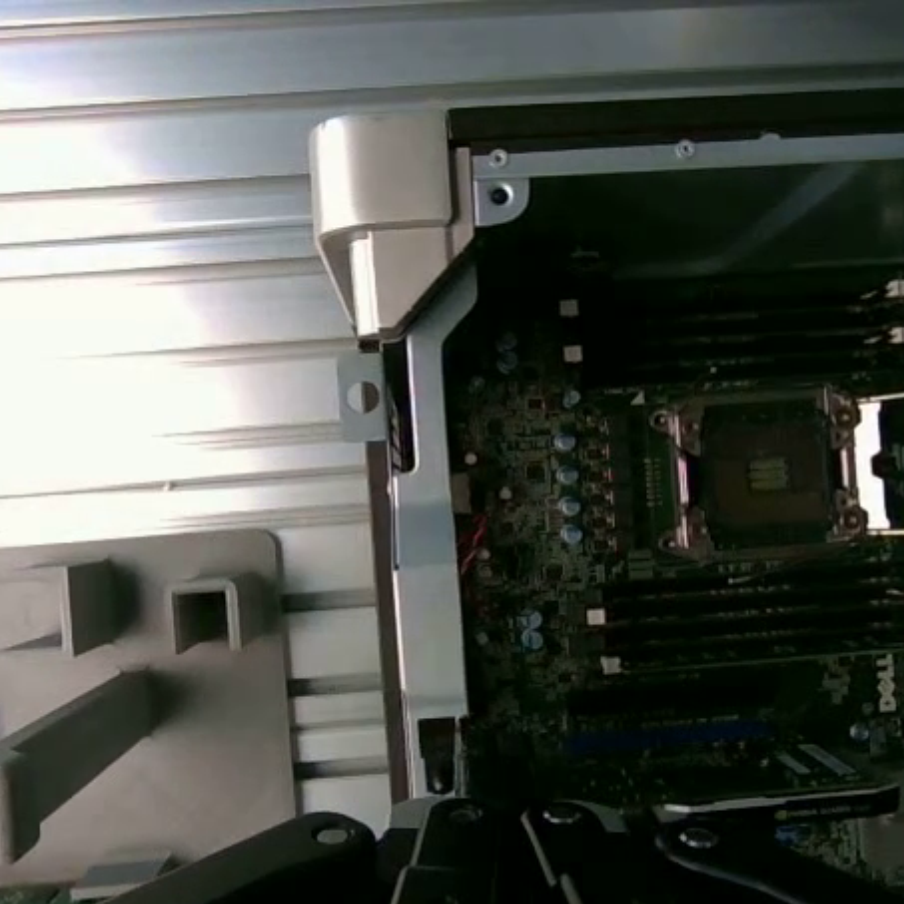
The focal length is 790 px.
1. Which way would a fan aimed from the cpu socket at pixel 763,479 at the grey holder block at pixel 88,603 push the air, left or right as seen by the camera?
left
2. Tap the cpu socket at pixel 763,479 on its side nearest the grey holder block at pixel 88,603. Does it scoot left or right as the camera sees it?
right
